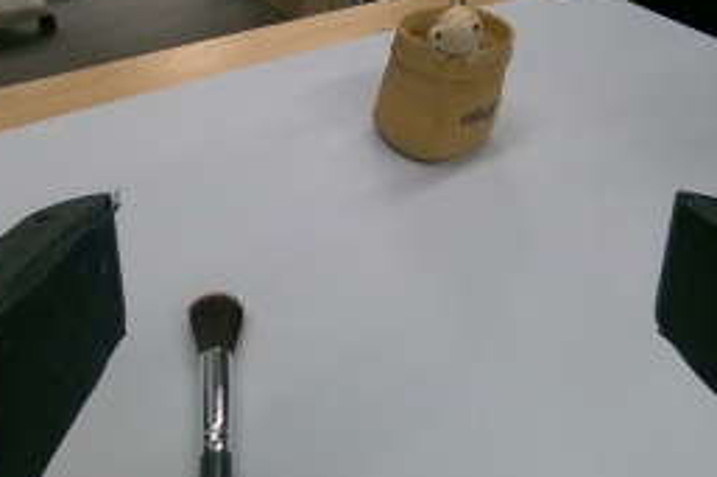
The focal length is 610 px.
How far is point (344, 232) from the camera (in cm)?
34.1
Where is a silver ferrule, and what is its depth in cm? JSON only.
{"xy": [216, 358], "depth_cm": 26.0}
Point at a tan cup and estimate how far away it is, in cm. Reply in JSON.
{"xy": [439, 96], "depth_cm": 36.7}
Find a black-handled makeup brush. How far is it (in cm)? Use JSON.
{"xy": [216, 313], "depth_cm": 27.6}
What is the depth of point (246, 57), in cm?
53.6
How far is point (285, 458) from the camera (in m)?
0.238
